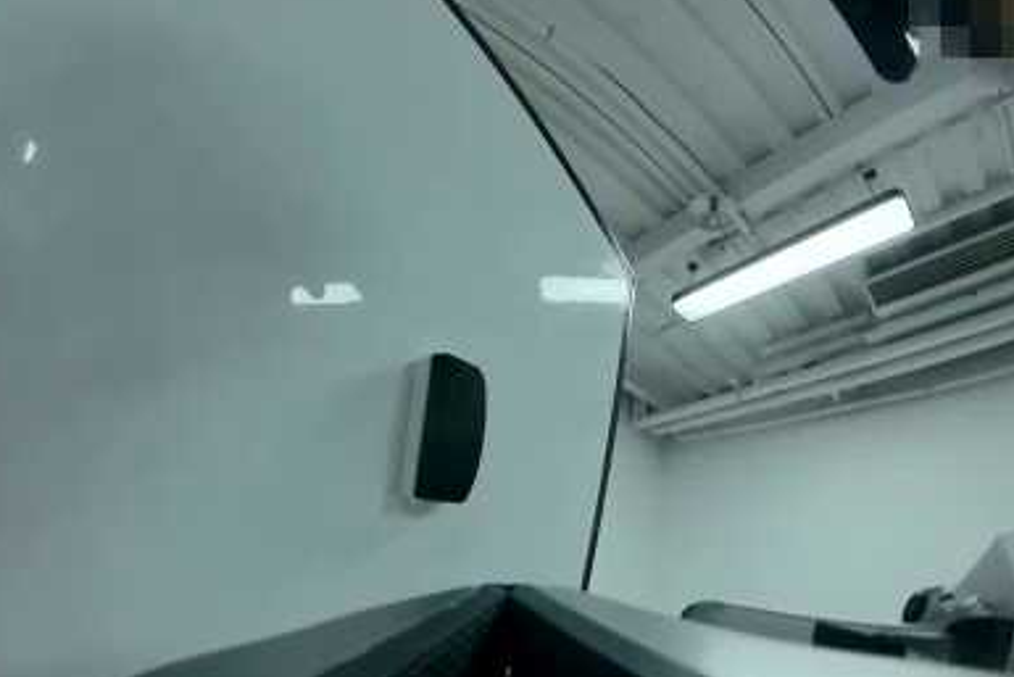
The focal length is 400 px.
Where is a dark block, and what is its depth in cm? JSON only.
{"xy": [449, 425], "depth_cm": 29.7}
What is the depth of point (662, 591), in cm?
270.9
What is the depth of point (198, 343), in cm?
17.9
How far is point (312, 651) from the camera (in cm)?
6.5
